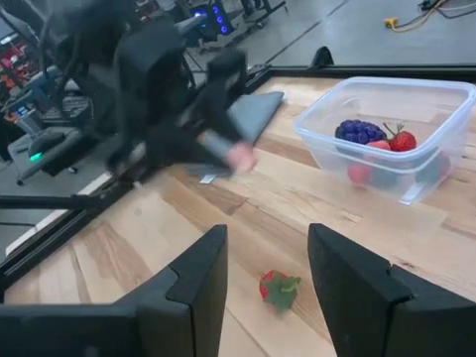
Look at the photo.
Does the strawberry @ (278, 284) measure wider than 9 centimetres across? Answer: nope
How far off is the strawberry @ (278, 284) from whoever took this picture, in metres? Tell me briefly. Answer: In camera coordinates, the strawberry @ (278, 284) has a depth of 0.317 metres.
